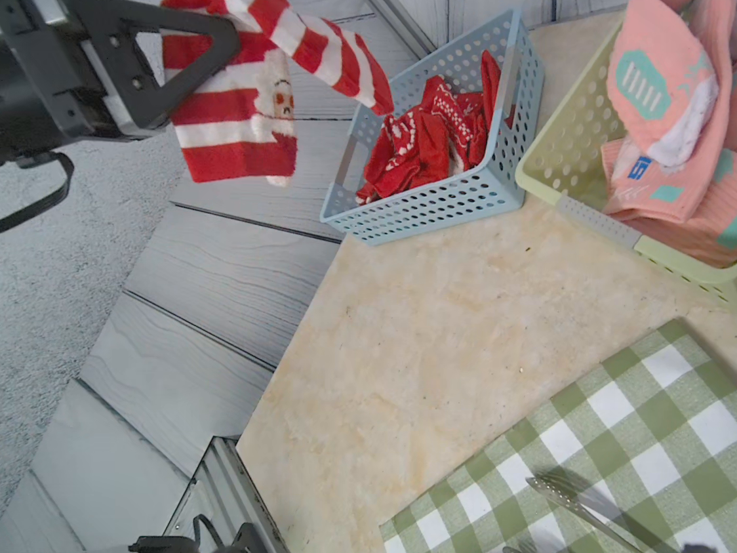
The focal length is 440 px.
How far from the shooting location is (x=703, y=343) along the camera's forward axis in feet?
0.88

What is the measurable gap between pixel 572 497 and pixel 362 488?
0.825 ft

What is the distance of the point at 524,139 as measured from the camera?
1.561 ft

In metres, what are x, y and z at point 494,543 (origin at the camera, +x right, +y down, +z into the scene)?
(0.101, 0.201, 0.332)

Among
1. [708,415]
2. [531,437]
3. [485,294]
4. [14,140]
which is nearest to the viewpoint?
[708,415]

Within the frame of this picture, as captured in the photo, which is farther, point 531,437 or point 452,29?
point 452,29

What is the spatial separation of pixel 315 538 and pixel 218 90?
1.440ft

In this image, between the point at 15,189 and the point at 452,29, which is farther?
the point at 452,29

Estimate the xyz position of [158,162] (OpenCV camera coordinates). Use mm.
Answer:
(-268, -138, 674)

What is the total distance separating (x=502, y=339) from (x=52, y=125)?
351 mm

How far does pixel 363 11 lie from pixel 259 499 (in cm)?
70.9

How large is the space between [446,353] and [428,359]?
2.7 centimetres

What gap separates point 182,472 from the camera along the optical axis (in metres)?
0.79

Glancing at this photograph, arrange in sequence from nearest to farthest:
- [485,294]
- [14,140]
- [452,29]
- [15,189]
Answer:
[14,140]
[485,294]
[15,189]
[452,29]

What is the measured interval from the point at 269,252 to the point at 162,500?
414 millimetres

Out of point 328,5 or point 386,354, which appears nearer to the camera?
point 386,354

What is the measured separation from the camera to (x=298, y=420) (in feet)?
2.08

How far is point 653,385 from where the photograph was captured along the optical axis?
0.27m

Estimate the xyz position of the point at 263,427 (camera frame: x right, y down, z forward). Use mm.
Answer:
(-147, 212, 695)

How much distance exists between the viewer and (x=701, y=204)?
10.13 inches

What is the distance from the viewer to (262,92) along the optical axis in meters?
0.30

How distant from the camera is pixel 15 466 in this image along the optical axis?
68.7 cm

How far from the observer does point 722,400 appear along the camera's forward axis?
0.768 ft
